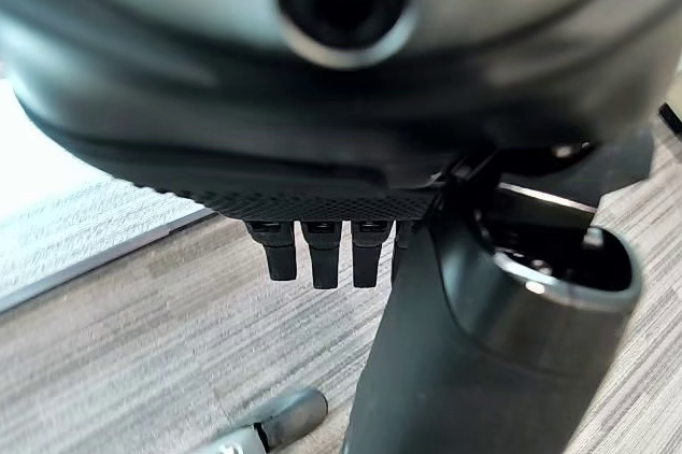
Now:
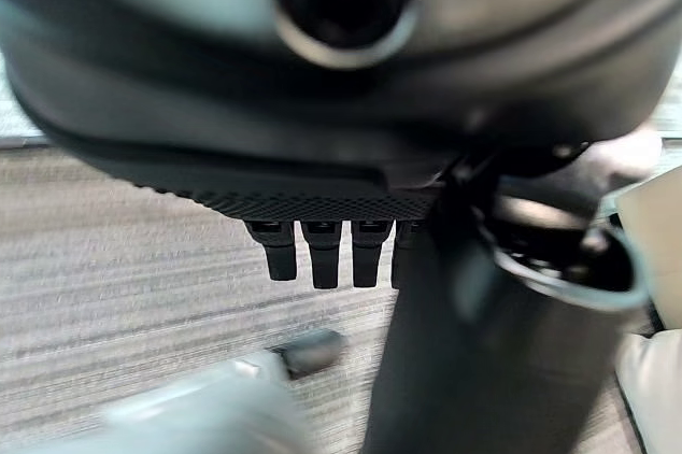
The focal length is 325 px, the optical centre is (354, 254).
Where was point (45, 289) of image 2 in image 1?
[248, 341]
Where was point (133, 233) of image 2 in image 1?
hidden
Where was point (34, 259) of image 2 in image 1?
[230, 320]
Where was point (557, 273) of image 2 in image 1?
on the gripper
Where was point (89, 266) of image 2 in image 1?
[271, 310]
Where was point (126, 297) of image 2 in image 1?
[308, 326]
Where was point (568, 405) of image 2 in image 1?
on the gripper
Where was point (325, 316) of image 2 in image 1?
hidden
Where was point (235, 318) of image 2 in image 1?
hidden
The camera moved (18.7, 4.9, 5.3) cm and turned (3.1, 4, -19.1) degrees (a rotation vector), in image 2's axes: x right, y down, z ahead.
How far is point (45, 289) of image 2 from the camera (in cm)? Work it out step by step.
In image 1: (248, 341)
Lens distortion: small
Corrected for the turn = (248, 341) rotated by (-3.1, -4, 19.1) degrees = (194, 317)
Shift in x = 194 − 45 = 149 px
Pixels from centre = 194 − 354 = -160 px
Depth = (focal length × move right − pixels from centre × move ahead) / shift = (325 × 18.7 − (-160) × 5.3) / 149 = (6077.5 − (-848)) / 149 = 6925.5 / 149 = 46.5 cm
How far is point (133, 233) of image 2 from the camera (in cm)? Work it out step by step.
In image 1: hidden, so can't triangulate
Depth by eye ≈ 51.4 cm
